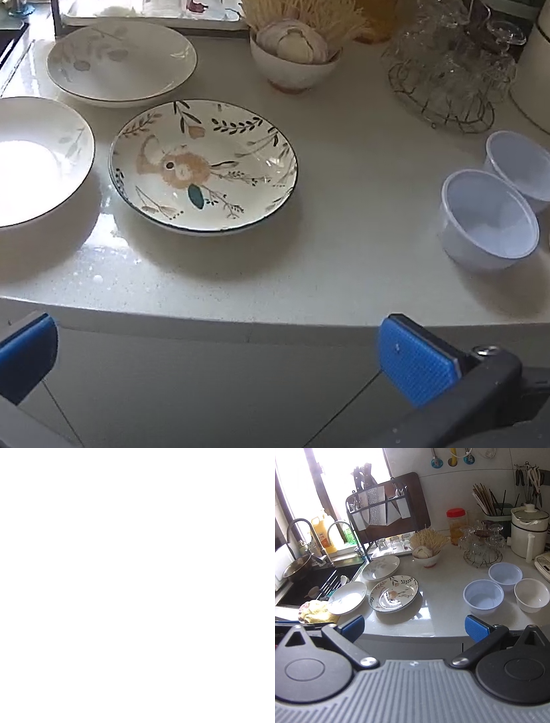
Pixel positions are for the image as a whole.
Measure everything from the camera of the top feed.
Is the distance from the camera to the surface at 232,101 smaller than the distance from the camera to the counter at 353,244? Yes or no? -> no
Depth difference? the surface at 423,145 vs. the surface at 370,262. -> 14 centimetres
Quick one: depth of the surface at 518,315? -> 46 centimetres
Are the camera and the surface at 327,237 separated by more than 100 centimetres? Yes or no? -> no
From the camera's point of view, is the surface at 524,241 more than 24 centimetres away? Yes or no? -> yes
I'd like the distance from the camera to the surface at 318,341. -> 43 centimetres
